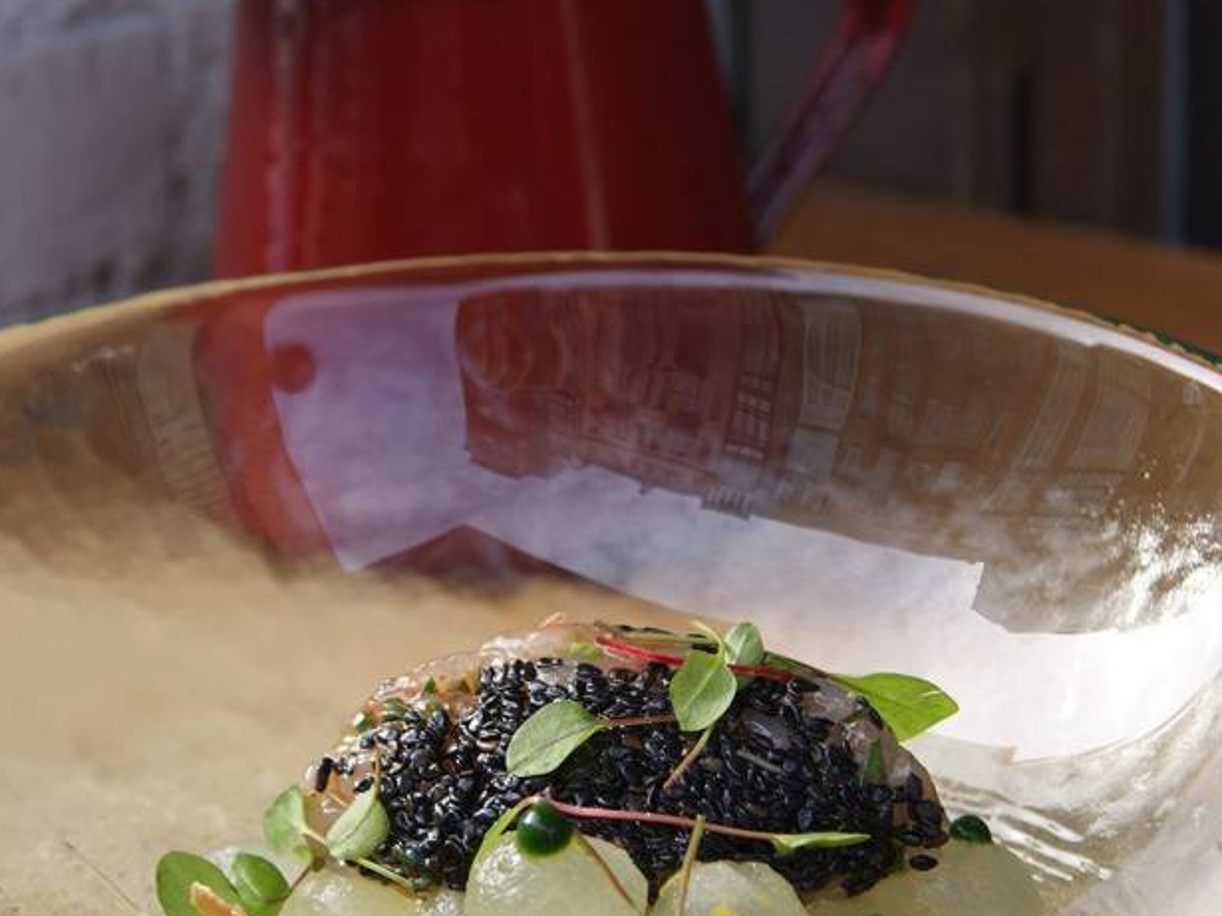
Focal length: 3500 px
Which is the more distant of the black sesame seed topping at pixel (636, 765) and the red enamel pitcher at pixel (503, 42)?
The red enamel pitcher.

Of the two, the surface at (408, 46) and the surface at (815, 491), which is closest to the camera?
The surface at (815, 491).

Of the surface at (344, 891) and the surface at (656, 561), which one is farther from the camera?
The surface at (656, 561).

